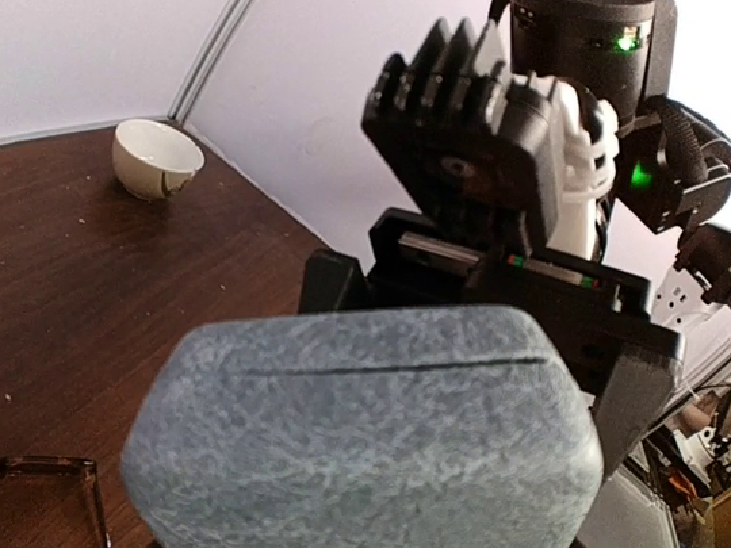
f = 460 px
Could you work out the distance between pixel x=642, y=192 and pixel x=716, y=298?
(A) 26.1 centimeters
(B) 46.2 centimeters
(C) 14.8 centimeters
(A) 26.1 centimeters
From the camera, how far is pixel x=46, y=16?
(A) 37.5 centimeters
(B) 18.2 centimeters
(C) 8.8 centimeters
(A) 37.5 centimeters
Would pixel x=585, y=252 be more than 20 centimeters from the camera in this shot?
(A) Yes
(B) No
(B) No
